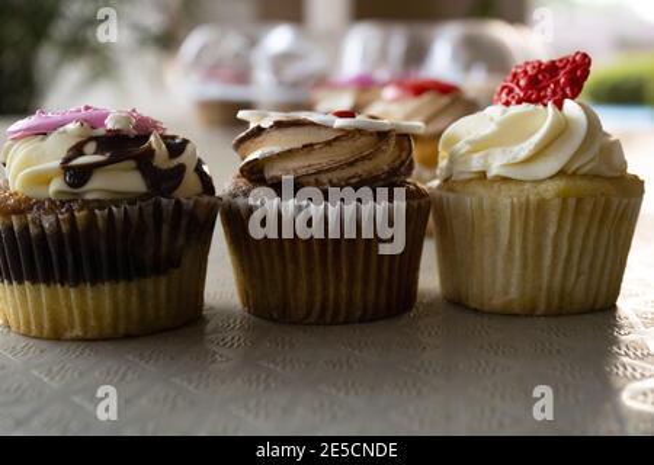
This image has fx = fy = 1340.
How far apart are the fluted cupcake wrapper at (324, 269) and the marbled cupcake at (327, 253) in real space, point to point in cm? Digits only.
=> 0.6
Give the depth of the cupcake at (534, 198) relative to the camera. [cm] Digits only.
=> 44.5
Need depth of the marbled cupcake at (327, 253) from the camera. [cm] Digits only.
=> 44.1
